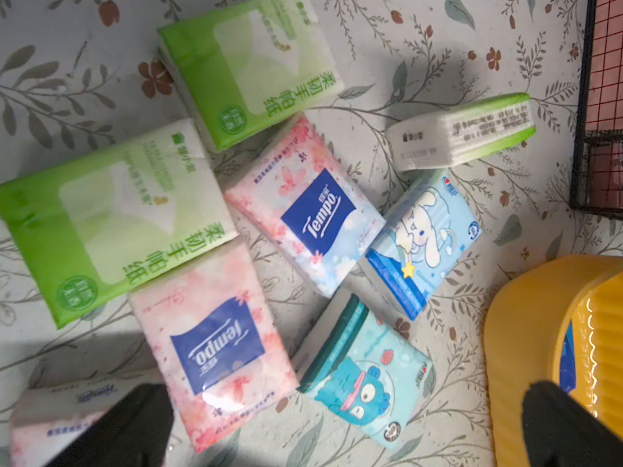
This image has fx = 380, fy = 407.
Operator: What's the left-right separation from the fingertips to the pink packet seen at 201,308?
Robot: 59 mm left
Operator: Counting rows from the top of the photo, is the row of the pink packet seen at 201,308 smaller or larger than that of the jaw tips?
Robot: smaller
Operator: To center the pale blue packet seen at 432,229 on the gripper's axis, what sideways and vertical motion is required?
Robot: 54 mm right / 32 mm down
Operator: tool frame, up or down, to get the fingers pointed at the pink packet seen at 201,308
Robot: down
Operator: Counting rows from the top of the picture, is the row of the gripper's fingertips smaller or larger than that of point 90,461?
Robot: smaller
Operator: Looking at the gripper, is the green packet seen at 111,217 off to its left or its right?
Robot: left
